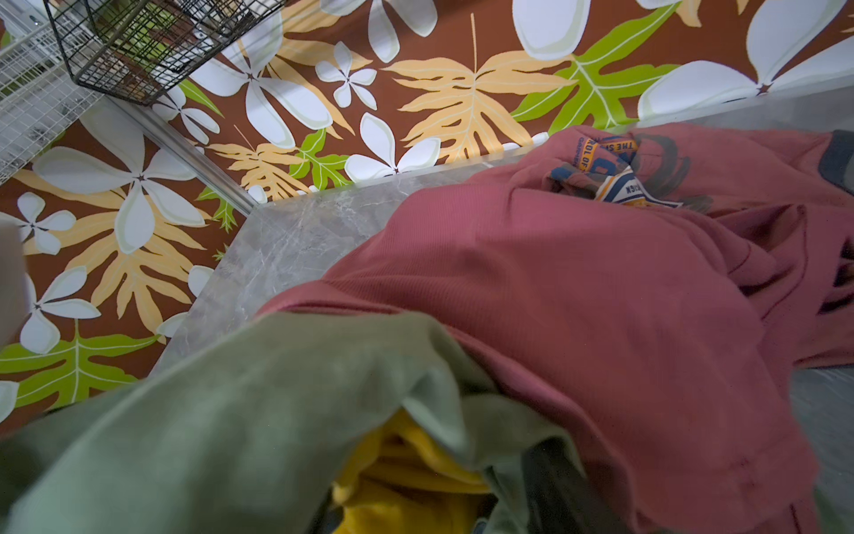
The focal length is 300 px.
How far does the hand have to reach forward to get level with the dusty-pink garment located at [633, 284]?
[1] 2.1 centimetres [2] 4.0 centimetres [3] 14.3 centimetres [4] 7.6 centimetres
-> 2
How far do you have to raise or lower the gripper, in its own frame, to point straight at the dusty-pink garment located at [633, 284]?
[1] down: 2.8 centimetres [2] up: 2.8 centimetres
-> 2
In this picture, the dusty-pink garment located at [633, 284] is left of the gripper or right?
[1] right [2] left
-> 1
